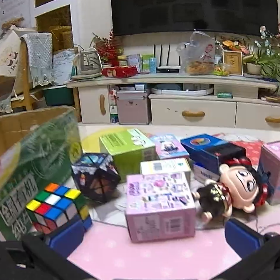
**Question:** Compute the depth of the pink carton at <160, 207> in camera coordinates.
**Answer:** about 0.200 metres

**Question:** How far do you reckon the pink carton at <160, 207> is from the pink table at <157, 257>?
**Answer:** about 0.051 metres

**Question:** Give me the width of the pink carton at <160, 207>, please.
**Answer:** about 0.065 metres

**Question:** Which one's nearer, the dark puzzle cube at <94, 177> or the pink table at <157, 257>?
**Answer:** the pink table

